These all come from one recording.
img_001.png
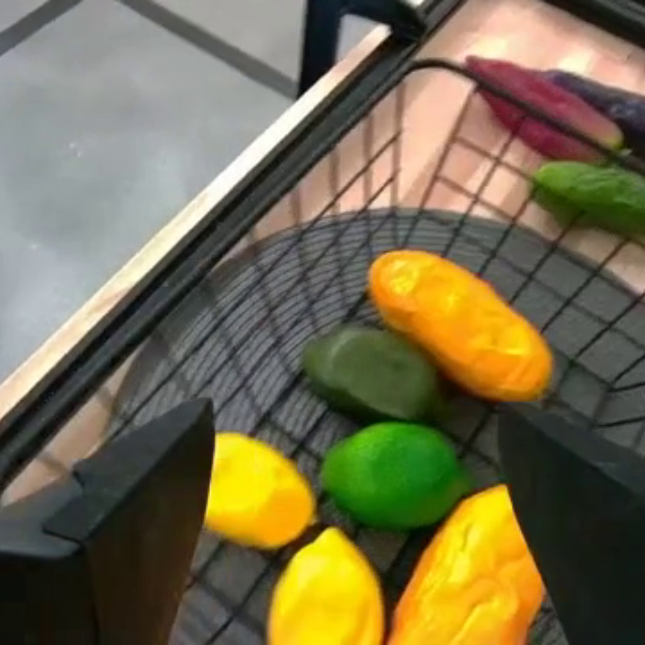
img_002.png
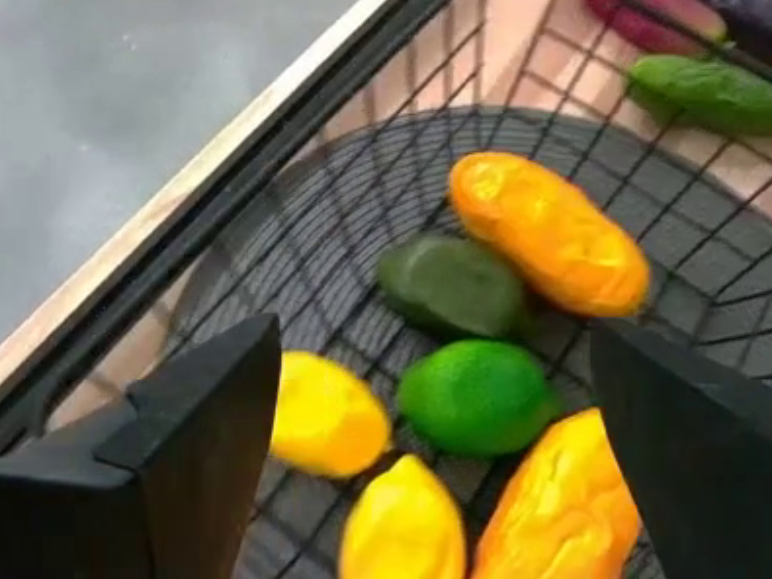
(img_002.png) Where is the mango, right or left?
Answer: right
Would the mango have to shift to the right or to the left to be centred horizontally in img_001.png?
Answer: left
